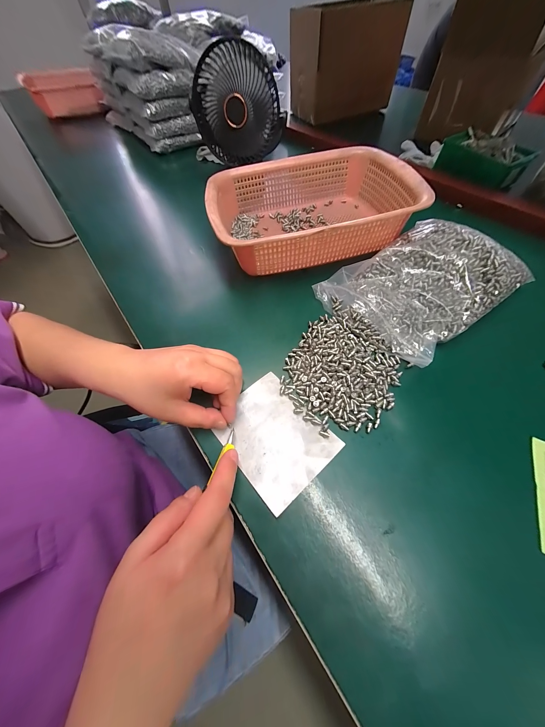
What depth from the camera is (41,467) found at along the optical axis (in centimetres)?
17.5

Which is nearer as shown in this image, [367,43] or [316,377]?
[316,377]

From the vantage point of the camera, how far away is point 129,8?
0.826 meters

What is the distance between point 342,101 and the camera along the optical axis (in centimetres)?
66.4

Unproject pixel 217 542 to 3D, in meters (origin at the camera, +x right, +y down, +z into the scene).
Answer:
(-0.037, 0.120, 0.155)

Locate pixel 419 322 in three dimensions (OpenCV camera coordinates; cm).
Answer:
(18.2, -5.0, 28.4)

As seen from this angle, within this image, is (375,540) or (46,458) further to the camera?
(375,540)

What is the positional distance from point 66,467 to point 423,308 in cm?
39.8

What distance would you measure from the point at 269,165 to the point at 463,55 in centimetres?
52.7

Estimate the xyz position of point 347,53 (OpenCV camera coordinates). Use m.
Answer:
(0.193, -0.801, 0.595)

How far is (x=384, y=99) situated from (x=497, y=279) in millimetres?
784

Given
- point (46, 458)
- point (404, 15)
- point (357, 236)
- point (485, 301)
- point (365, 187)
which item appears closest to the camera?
point (46, 458)

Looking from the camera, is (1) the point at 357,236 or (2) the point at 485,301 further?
(1) the point at 357,236

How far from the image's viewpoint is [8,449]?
165 mm

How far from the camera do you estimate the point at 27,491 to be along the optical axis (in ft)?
0.525

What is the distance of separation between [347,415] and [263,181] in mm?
416

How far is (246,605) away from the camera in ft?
0.988

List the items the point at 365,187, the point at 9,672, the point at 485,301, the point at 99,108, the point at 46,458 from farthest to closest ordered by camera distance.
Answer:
1. the point at 99,108
2. the point at 365,187
3. the point at 485,301
4. the point at 46,458
5. the point at 9,672

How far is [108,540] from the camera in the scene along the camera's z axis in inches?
7.09

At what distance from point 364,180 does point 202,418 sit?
0.481 m

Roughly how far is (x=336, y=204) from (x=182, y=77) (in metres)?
0.522

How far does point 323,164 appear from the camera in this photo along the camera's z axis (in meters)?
0.404

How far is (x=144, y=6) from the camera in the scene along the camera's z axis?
2.718 ft
